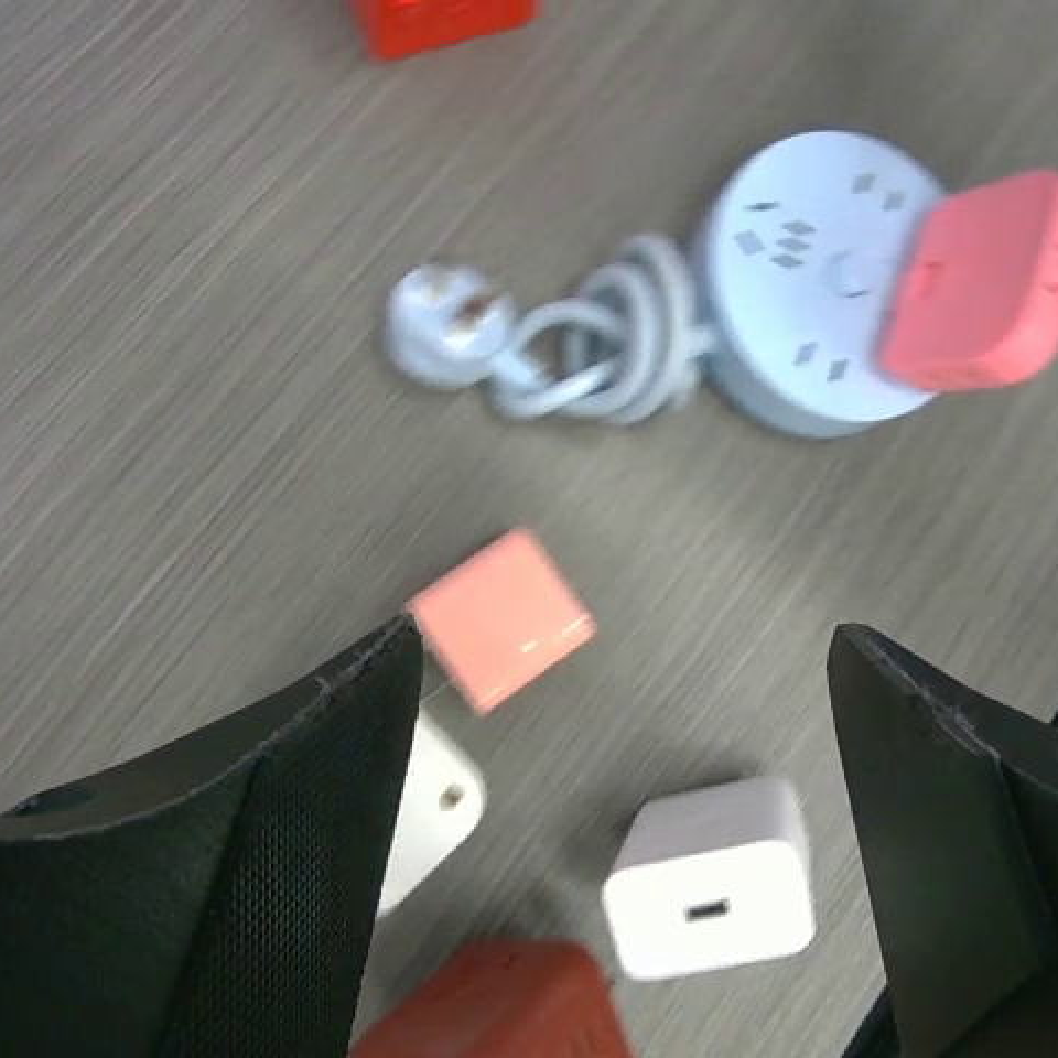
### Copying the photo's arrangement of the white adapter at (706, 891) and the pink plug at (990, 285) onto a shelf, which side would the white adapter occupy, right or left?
left

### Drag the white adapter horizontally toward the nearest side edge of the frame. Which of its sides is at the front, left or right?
right

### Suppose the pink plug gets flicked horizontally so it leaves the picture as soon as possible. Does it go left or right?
right

